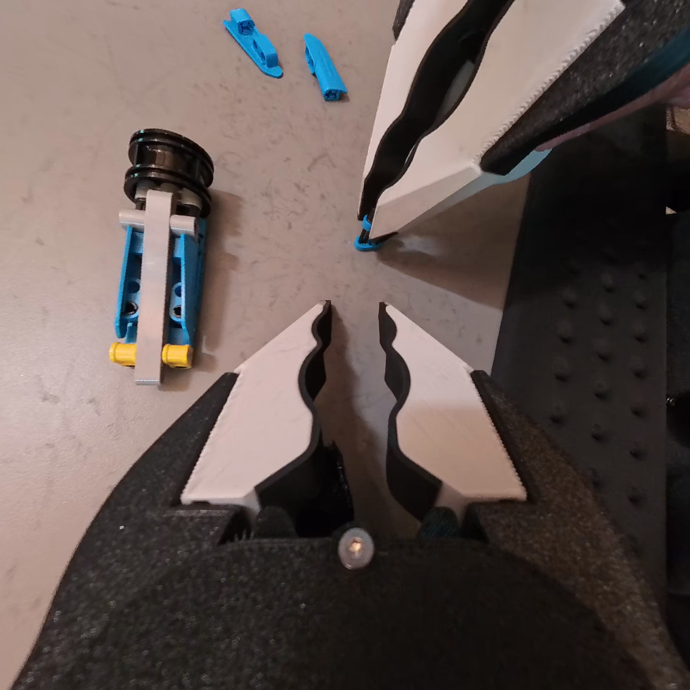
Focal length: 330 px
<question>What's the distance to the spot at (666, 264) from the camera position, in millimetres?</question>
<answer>196mm</answer>
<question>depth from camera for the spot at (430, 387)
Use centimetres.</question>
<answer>8.8cm</answer>
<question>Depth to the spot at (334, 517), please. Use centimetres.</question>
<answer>13.5cm</answer>
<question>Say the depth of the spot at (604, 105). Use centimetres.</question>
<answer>7.1cm</answer>
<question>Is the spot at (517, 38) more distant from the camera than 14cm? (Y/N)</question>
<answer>N</answer>
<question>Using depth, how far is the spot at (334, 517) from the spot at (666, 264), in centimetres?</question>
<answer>24.8cm</answer>
